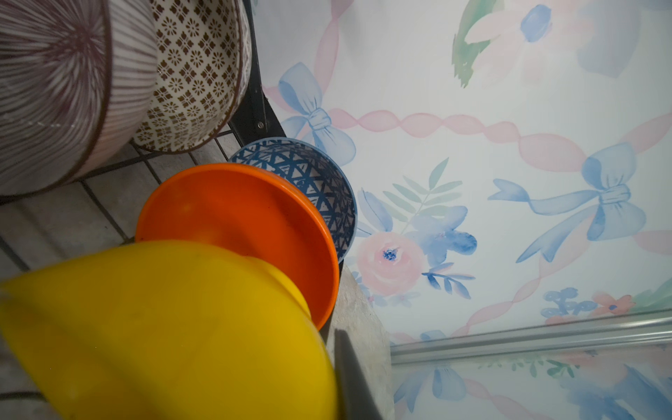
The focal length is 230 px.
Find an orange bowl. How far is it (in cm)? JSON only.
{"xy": [232, 206], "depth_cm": 13.4}
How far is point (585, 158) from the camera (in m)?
0.300
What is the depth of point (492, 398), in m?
0.420
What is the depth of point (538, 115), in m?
0.288
